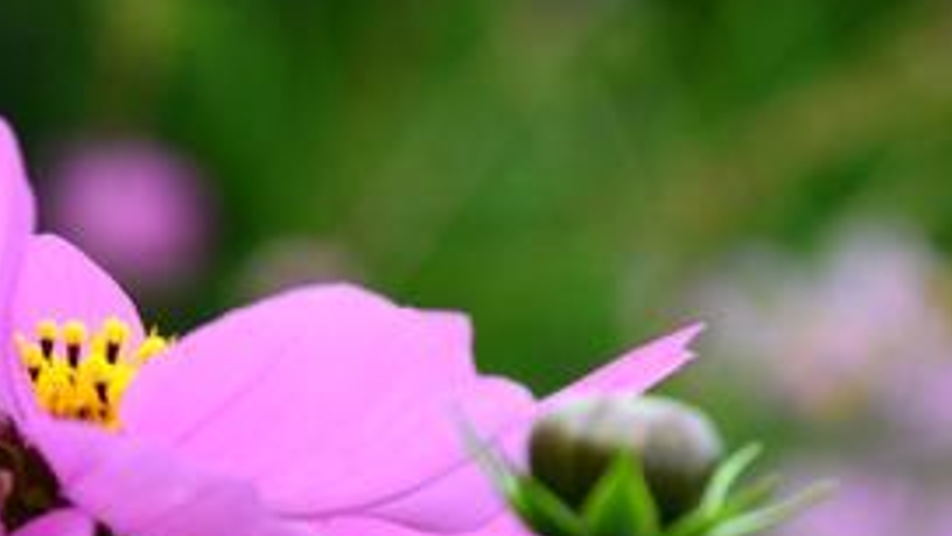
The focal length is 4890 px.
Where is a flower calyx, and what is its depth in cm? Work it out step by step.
Pixel: (638, 485)
Opposite edges: (505, 474), (813, 499)
Span in pixels = √((813 − 505)² + (499 − 474)²) = 309 px
True span ≈ 1.6 cm
Distance from the camera = focal length × true span ÷ span in pixels = 4890 × 1.6 ÷ 309 = 25.3 cm
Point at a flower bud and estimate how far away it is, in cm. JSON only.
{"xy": [635, 436], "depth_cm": 25.5}
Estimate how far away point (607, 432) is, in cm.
25.5
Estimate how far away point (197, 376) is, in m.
0.269
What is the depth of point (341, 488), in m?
0.271
